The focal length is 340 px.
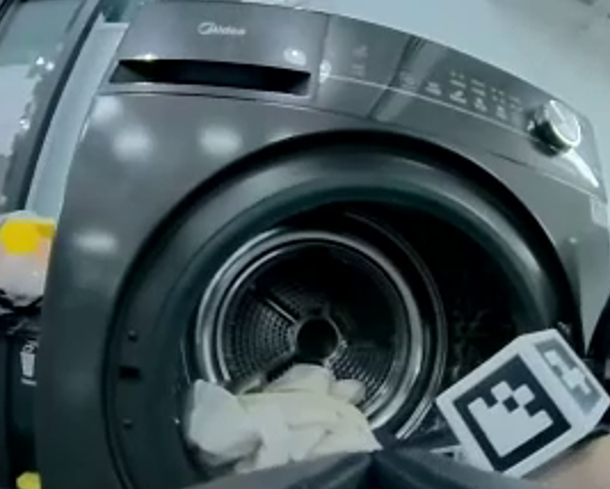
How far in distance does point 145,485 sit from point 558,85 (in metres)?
2.176

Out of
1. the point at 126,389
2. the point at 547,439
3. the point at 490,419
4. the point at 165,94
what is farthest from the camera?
the point at 165,94

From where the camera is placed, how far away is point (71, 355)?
0.820ft

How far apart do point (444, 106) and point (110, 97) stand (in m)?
0.315

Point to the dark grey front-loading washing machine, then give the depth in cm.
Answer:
(163, 158), 28.5 cm

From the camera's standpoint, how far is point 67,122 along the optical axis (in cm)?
162.0

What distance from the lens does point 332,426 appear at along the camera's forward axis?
0.971 ft

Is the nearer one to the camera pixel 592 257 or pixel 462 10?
pixel 592 257

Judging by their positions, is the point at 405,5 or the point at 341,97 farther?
the point at 405,5

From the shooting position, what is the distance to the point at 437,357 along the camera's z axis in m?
0.696

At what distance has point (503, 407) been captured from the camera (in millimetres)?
155

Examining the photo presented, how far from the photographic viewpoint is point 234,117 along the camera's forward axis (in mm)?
295

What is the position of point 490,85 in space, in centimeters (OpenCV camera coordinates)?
(20.0, -18.4, 33.8)

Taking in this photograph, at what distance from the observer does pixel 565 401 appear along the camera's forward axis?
13.6 centimetres

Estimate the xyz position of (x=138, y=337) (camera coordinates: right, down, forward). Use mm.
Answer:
(-137, 72, 268)

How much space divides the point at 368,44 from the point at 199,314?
1.887ft

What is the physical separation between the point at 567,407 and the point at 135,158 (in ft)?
1.155

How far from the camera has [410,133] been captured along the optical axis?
0.305m
